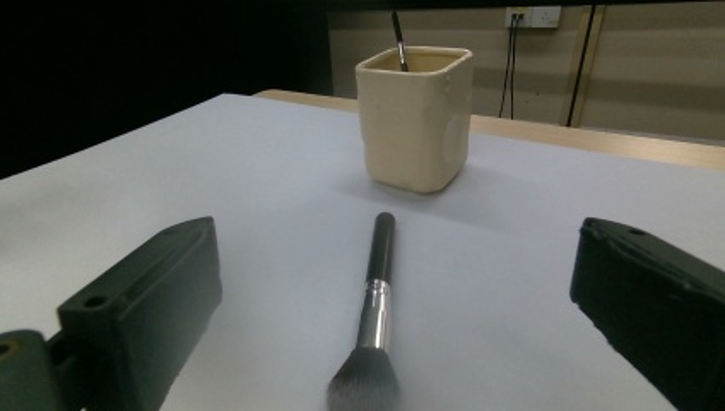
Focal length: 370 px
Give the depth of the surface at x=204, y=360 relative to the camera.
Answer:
Approx. 21.5cm.
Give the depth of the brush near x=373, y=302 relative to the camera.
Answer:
Approx. 21.8cm.
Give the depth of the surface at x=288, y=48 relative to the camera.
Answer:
Approx. 131.6cm.
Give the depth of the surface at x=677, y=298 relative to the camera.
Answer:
Approx. 6.3cm.
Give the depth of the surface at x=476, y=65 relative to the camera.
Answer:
Approx. 144.1cm.
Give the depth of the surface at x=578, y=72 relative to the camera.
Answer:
Approx. 128.3cm.
